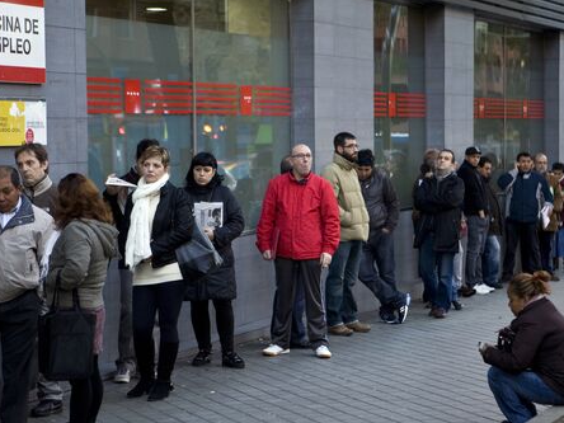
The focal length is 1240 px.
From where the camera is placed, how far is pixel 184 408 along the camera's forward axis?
29.4ft

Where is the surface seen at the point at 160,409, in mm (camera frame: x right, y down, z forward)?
(-870, 1421, 8886)

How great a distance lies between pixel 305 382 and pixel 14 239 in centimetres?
312

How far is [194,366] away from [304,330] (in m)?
1.30

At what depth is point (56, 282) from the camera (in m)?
7.87

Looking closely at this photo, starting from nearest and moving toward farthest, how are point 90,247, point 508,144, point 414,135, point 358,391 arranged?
point 90,247, point 358,391, point 414,135, point 508,144

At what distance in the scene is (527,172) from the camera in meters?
17.4

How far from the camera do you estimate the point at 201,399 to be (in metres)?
9.26

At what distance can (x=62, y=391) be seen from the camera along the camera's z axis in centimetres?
942

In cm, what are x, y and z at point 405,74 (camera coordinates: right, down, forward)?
(163, -181, 1628)

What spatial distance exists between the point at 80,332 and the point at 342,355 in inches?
156

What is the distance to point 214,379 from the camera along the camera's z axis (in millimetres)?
10037

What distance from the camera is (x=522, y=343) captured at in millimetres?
7787

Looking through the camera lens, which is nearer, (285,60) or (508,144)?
(285,60)

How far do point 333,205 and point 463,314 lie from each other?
3820mm

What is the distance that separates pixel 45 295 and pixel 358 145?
696 centimetres

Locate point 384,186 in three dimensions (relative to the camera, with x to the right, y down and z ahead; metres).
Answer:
(1.08, -0.27, 13.07)

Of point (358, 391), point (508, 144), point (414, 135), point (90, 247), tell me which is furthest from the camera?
point (508, 144)

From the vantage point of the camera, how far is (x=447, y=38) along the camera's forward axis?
16.8 metres

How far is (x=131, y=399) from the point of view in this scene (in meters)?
9.24

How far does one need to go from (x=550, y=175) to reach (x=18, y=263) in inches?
475

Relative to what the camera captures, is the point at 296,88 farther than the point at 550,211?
No

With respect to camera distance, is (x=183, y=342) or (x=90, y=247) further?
(x=183, y=342)
